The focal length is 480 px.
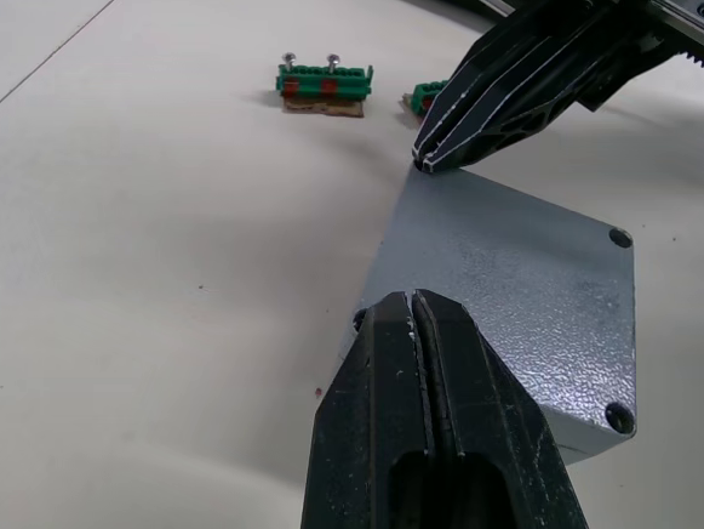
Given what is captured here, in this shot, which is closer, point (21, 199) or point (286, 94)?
point (21, 199)

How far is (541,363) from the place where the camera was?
115 millimetres

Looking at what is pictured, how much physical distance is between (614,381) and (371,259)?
74mm

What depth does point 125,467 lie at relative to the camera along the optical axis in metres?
0.124

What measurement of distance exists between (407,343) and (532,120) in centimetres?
10.6

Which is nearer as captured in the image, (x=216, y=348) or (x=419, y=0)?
(x=216, y=348)

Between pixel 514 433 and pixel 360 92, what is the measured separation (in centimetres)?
18.5

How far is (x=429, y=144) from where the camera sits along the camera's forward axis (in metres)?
0.151

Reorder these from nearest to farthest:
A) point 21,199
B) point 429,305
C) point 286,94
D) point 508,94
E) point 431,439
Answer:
point 431,439 < point 429,305 < point 508,94 < point 21,199 < point 286,94

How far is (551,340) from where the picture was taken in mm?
119

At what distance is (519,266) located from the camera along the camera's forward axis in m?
0.131

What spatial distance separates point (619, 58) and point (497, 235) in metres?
0.063

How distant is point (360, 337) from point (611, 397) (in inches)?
2.84

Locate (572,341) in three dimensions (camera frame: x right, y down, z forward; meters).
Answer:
(0.056, 0.020, 0.119)

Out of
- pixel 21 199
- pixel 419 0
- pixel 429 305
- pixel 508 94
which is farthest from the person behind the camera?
pixel 419 0

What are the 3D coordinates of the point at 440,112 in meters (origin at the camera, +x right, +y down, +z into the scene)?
(0.027, -0.047, 0.146)

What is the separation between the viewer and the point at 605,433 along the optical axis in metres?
0.107

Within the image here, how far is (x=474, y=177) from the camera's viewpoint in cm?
14.5

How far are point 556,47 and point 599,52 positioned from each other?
0.012 metres

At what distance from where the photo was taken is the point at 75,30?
238 millimetres

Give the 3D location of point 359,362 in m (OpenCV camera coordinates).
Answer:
(0.001, 0.015, 0.071)

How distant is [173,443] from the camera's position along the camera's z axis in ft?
0.422

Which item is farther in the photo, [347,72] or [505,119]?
[347,72]
